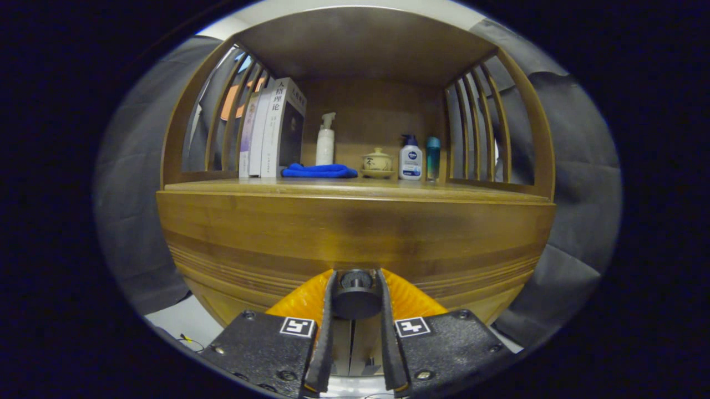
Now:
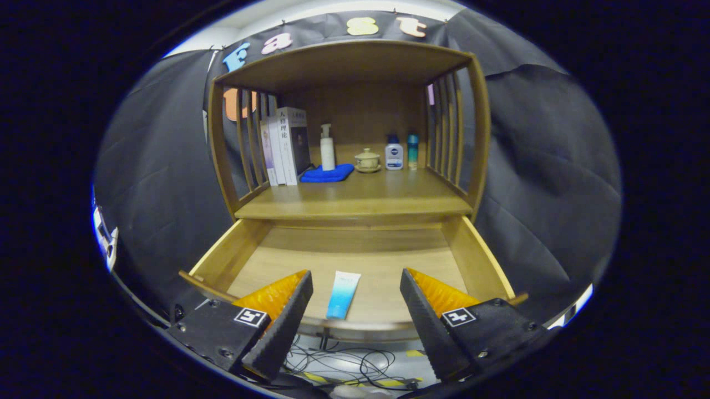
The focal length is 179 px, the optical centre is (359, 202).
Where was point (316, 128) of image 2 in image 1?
[316, 119]
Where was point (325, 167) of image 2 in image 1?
[319, 163]
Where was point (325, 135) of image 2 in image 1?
[326, 126]
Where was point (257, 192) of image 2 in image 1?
[214, 175]
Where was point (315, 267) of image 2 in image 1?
hidden
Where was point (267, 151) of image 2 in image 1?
[247, 128]
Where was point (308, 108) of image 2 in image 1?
[310, 97]
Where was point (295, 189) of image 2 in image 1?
[269, 179]
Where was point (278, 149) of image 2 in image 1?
[262, 125]
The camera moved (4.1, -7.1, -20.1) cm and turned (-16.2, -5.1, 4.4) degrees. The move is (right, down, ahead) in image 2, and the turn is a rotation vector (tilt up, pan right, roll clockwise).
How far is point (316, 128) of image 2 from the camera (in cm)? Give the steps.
In image 1: (316, 119)
Lens distortion: too large to triangulate
Estimated depth ≈ 57.0 cm
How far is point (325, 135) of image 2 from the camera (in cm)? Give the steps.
In image 1: (326, 126)
Lens distortion: too large to triangulate
Estimated depth ≈ 55.5 cm
